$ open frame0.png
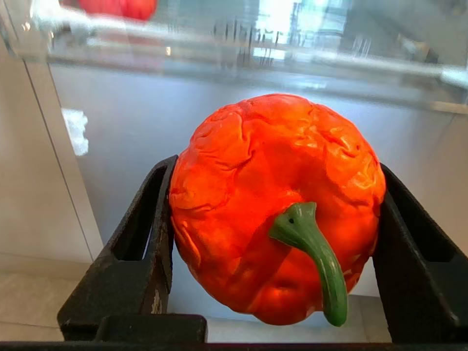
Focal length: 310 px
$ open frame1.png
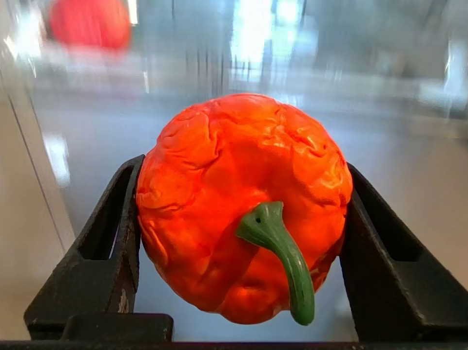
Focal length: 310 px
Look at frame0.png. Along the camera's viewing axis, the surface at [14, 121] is 622 mm out.
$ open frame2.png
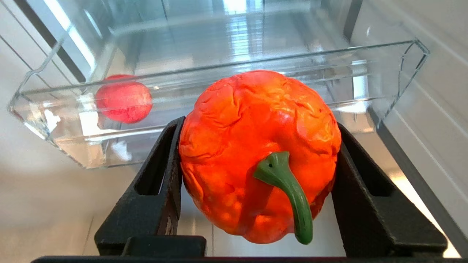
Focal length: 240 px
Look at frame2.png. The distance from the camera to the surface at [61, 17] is 418 mm.
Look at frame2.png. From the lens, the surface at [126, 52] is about 519 mm away.
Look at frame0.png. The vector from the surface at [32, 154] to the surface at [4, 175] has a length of 107 mm.
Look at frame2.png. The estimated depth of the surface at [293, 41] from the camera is 512 mm.
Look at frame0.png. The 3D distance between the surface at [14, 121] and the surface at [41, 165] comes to 108 mm.
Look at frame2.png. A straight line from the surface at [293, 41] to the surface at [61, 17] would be 448 mm long.
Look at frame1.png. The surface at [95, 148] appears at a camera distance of 487 mm.
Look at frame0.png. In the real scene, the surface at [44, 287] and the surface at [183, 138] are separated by 732 mm, point to point.
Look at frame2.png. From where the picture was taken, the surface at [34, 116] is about 281 mm away.
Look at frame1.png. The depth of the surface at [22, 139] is 579 mm.
